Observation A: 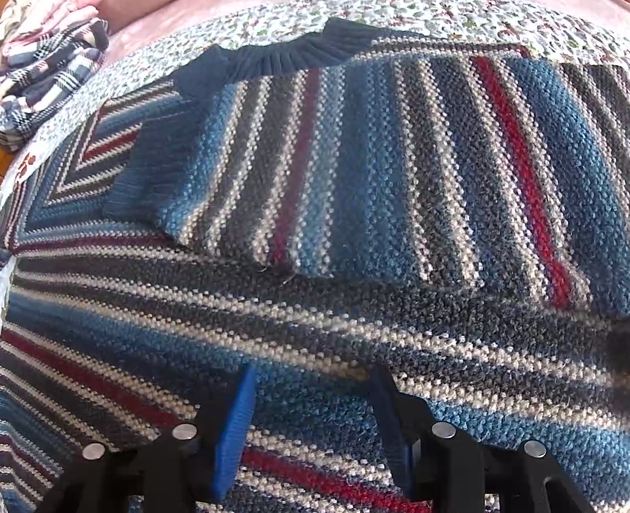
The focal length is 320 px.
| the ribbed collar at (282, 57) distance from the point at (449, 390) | 24.1 cm |
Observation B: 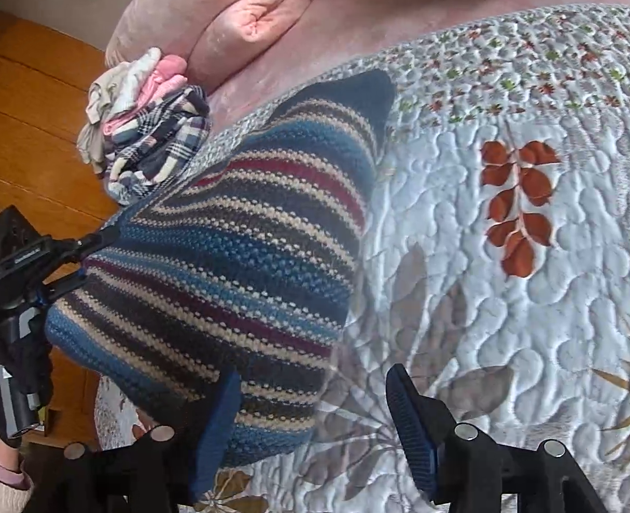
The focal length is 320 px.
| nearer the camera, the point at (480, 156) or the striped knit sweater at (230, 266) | the striped knit sweater at (230, 266) |
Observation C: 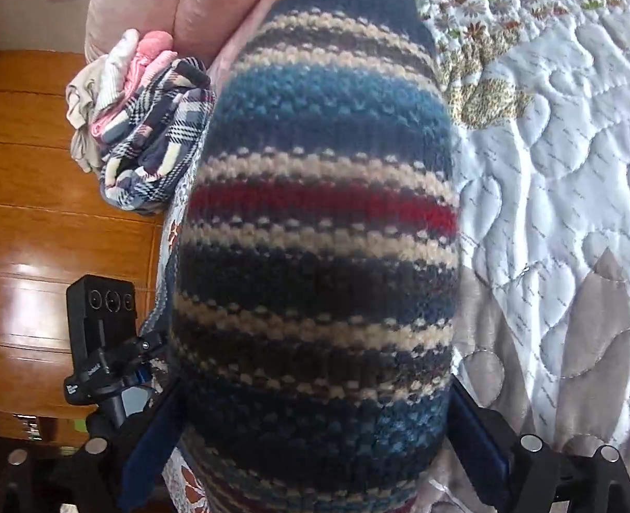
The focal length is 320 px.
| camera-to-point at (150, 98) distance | 46.7 cm |
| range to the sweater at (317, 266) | 7.2 cm |
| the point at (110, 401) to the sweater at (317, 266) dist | 26.3 cm |
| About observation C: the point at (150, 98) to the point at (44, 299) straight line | 145.6 cm |
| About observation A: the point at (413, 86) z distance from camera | 15.5 cm |
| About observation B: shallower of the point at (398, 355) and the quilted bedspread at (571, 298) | the quilted bedspread at (571, 298) |
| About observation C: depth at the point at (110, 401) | 21.7 cm |
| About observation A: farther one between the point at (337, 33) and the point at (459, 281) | the point at (337, 33) |
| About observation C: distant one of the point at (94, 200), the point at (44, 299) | the point at (94, 200) |
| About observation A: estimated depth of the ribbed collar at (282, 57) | 20.9 cm |
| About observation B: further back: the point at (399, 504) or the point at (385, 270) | the point at (385, 270) |
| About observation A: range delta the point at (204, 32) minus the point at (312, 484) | 20.5 cm |
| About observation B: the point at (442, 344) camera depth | 17.2 cm |
